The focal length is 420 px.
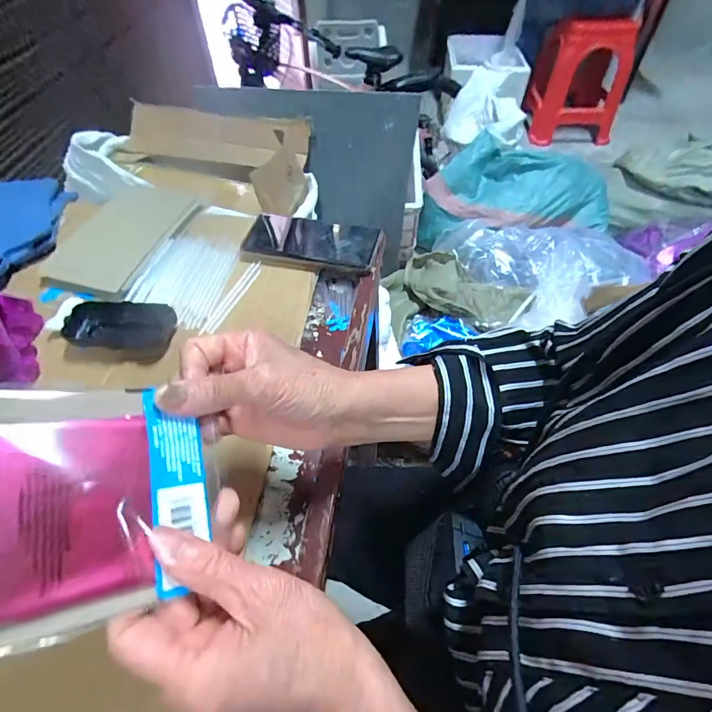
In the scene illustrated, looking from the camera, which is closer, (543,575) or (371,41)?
(543,575)

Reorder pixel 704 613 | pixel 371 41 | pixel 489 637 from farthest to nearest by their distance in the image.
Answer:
pixel 371 41, pixel 489 637, pixel 704 613

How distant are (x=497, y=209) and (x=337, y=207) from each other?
0.578 metres

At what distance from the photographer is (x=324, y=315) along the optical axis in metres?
0.480

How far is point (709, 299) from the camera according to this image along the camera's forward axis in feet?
0.814

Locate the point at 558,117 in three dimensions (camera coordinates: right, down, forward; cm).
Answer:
(103.1, -121.0, 214.3)

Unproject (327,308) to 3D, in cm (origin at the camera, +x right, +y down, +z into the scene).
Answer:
(-3.2, -5.4, 48.6)

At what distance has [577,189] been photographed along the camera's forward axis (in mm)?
1472

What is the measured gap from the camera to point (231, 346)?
29.2 centimetres

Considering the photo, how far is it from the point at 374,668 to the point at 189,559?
0.365ft

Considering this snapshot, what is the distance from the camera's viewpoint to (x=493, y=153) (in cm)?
146.7

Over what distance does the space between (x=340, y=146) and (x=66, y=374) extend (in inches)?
33.95

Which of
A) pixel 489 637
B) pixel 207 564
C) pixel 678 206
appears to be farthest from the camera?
pixel 678 206

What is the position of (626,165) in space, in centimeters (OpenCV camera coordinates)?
(106.4, -74.5, 164.6)

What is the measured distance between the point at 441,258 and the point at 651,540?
1202 millimetres

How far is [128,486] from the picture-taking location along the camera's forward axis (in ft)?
0.737

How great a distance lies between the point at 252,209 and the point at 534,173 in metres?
1.034

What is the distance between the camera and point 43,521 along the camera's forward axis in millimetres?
199

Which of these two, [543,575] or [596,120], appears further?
[596,120]

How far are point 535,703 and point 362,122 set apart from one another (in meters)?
1.100

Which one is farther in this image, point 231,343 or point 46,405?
point 231,343

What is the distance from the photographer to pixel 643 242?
1416 mm

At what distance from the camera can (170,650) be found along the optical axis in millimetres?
195
